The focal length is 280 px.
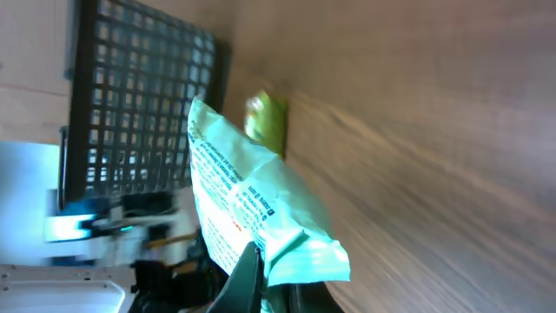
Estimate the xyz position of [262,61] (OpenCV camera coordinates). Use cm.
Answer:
(-2.2, -15.9, 47.7)

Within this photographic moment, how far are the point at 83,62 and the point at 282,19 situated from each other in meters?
0.323

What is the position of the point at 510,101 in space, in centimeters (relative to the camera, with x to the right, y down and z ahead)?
(15.7, -3.6, 18.7)

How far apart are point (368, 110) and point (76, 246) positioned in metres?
3.323

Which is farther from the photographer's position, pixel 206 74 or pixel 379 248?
pixel 206 74

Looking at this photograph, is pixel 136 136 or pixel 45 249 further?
pixel 45 249

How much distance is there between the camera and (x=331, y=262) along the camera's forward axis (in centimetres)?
7.7

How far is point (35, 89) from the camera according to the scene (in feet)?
2.152

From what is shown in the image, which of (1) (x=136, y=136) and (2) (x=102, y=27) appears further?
(1) (x=136, y=136)

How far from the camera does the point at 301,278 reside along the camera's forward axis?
0.069 m

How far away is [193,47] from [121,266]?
0.404 m

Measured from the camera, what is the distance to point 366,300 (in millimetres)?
269

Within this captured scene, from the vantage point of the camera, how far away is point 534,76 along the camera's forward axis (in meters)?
0.177

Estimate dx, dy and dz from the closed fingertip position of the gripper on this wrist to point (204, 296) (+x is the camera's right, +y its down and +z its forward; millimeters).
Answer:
(-128, 219, 410)

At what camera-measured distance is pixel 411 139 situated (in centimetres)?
24.3

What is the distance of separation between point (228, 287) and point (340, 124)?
0.272 meters

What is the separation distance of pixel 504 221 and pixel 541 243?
0.067 feet

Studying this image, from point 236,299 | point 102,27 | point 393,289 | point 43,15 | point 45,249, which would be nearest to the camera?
point 236,299

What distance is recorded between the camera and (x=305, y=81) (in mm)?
375

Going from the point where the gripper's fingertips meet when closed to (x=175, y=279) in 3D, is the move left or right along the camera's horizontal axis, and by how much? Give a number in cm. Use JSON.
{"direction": "left", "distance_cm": 17.3}

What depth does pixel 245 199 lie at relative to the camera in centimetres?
10.2

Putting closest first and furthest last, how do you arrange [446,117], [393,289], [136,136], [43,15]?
1. [446,117]
2. [393,289]
3. [136,136]
4. [43,15]

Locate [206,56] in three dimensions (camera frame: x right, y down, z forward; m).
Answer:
(-0.138, -0.197, 0.560)

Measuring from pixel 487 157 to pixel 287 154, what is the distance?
238mm

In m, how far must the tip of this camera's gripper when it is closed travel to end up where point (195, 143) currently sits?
0.066

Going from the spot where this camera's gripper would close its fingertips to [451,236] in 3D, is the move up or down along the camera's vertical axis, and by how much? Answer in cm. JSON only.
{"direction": "down", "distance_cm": 2.7}

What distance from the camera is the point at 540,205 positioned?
0.559 ft
